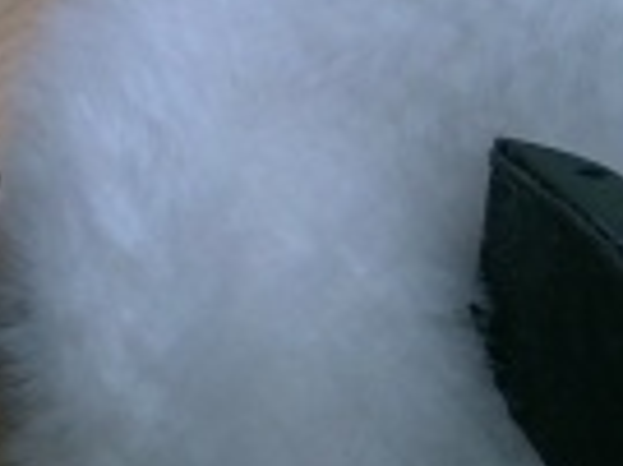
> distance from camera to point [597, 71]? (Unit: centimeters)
11.7 centimeters
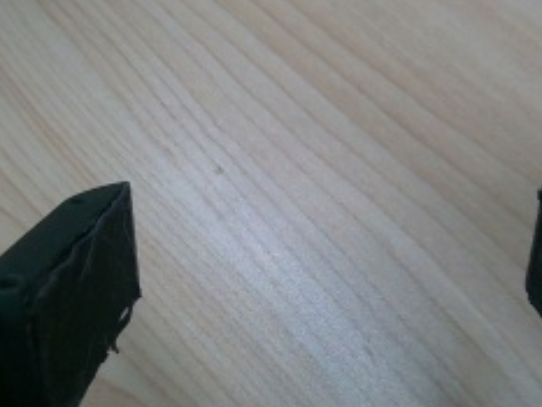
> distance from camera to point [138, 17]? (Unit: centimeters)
19.8 centimeters
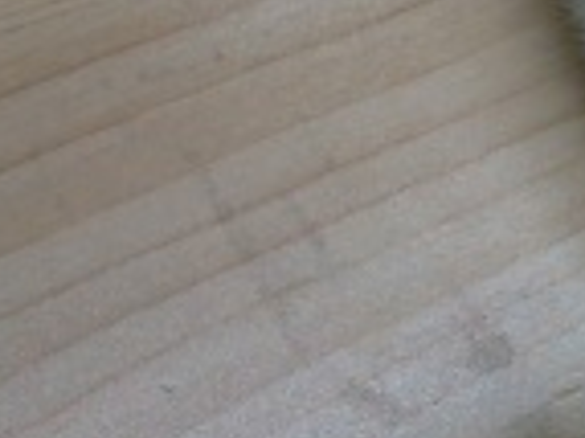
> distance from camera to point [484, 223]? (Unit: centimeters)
12.1 centimeters
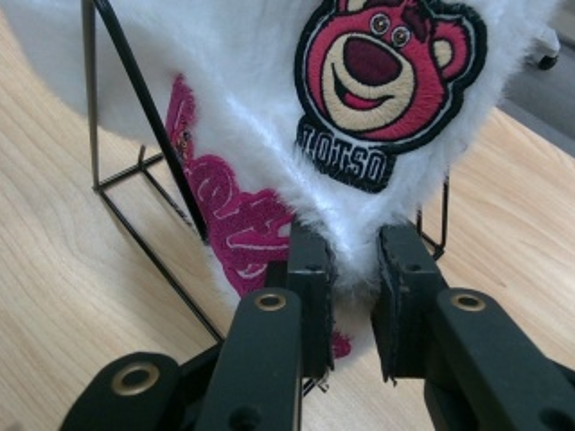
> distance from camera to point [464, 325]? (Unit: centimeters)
6.1 centimeters
